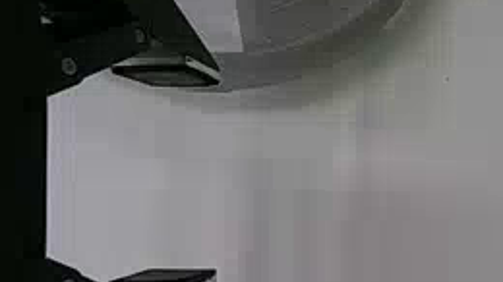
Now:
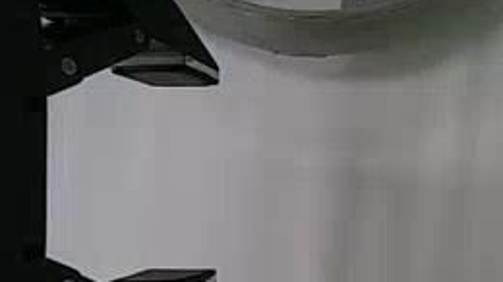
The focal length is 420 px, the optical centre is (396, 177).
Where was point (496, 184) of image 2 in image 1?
[390, 195]
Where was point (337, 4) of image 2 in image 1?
[239, 48]
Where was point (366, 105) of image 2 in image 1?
[271, 133]
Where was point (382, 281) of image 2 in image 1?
out of view
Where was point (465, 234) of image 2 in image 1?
[367, 241]
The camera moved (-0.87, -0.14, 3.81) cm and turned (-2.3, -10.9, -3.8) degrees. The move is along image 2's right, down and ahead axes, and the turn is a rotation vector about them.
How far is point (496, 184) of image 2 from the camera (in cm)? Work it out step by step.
Same point in image 1: (390, 195)
Lens distortion: small
Corrected for the turn = (390, 195) rotated by (2.3, 10.9, 3.8) degrees = (470, 180)
Parallax in x = 470 − 496 = -26 px
Pixels from centre = 470 − 396 = 74 px
Depth = (focal length × move right − pixels from centre × move ahead) ÷ parallax = (420 × (-0.87) − 74 × 3.81) ÷ (-26) = (-365.4 − 281.94) ÷ (-26) = -647.34 ÷ (-26) = 24.9 cm
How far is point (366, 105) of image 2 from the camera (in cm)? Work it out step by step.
Same point in image 1: (271, 133)
Lens distortion: small
Corrected for the turn = (271, 133) rotated by (2.3, 10.9, 3.8) degrees = (357, 112)
Parallax in x = 357 − 366 = -9 px, too small to triangulate
Depth ≈ 25.4 cm
